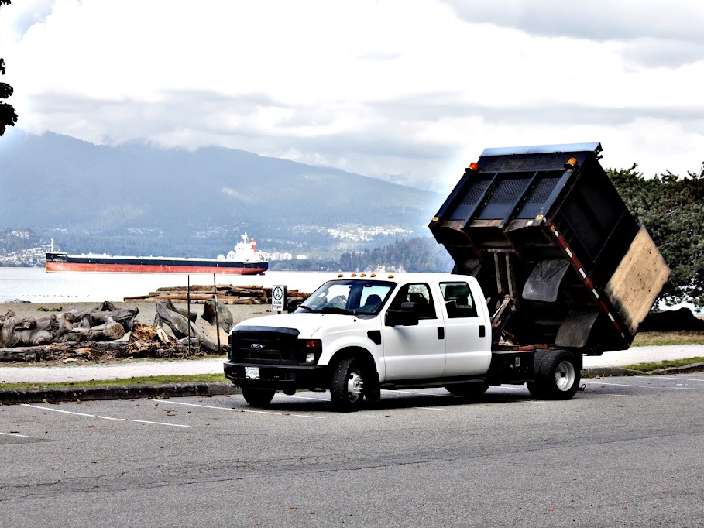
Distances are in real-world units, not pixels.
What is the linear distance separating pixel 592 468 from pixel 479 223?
780cm

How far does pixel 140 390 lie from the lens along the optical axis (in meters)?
16.1

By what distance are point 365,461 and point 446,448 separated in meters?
1.23

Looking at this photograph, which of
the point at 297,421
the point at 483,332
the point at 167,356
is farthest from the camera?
the point at 167,356

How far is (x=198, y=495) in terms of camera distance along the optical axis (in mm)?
8745

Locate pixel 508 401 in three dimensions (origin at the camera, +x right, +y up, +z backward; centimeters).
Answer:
(237, -208, -1675)

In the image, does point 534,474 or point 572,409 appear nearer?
point 534,474

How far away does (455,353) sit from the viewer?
1592cm

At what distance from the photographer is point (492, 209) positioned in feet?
58.1

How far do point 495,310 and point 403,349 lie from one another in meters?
3.10

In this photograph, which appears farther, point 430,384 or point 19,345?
point 19,345

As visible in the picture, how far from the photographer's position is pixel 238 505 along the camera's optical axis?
330 inches

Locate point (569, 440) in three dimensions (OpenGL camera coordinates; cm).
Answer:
(239, -194, -1215)

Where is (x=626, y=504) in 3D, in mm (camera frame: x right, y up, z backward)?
(2138, -1870, -8607)

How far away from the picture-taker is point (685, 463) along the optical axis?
10613 mm

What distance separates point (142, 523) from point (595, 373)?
51.5 ft

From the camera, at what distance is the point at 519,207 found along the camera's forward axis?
56.6 ft

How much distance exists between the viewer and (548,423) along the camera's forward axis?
45.1 ft

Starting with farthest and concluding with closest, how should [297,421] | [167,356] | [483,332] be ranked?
1. [167,356]
2. [483,332]
3. [297,421]

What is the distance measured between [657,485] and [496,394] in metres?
8.63

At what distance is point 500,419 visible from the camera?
14132 mm

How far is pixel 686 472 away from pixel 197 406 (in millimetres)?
7212

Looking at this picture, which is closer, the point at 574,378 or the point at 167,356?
the point at 574,378
